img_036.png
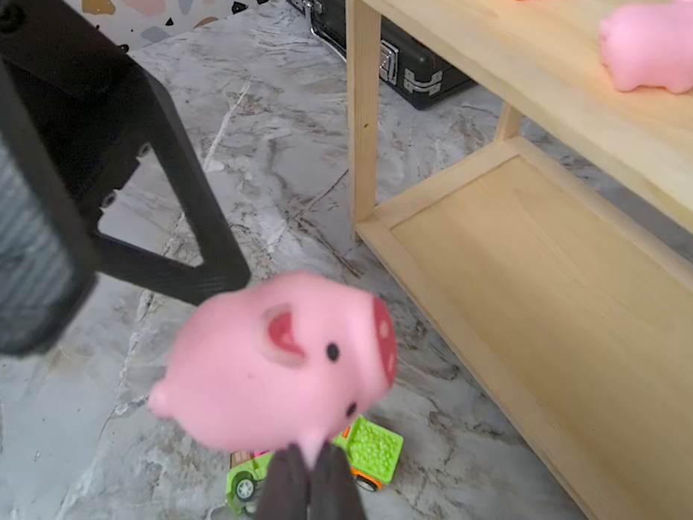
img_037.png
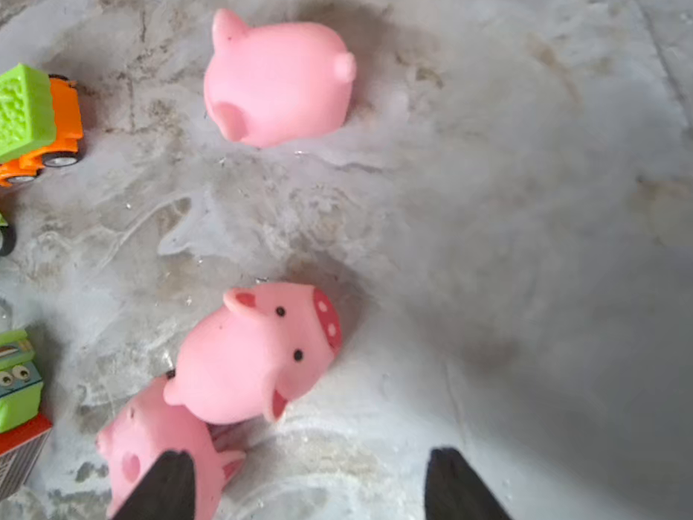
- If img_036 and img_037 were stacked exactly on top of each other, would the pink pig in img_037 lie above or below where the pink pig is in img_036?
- above
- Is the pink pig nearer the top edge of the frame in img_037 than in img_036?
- yes
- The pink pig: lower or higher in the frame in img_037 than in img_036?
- higher
